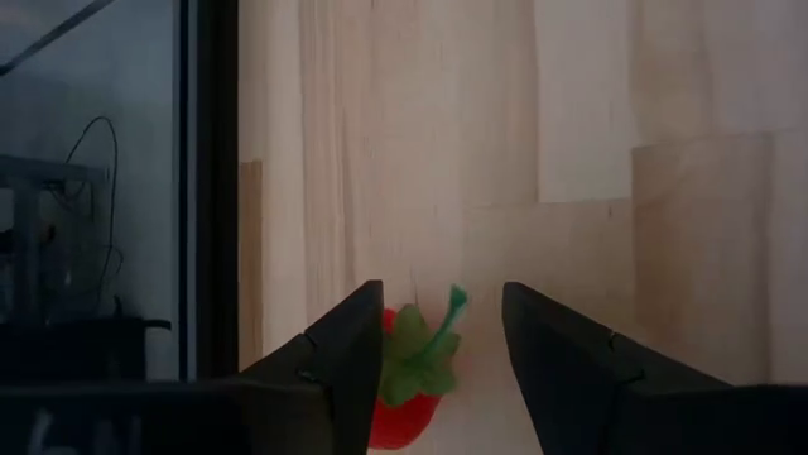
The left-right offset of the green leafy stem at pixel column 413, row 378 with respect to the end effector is 8 mm to the left.
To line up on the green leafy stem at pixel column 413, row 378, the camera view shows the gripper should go down.
